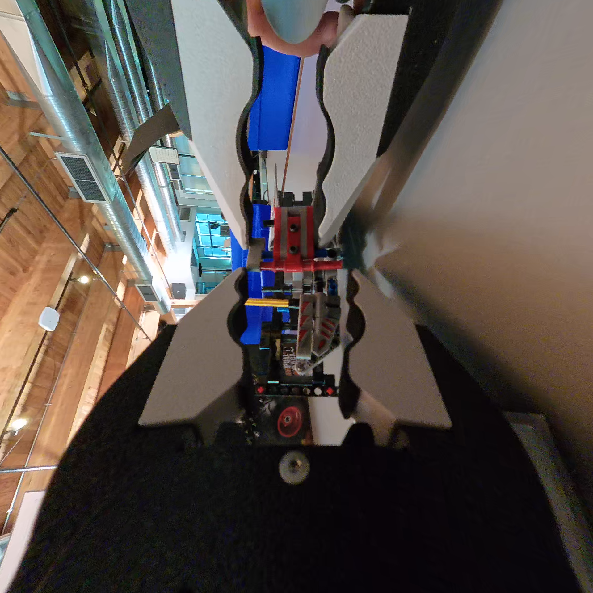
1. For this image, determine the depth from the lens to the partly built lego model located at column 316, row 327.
5.5 inches
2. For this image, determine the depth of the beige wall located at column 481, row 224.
3.4 inches
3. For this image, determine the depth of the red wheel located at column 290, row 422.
11.5 inches
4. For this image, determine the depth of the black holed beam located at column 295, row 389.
6.7 inches
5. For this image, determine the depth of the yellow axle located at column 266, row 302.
6.3 inches
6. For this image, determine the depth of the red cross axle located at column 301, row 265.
5.5 inches
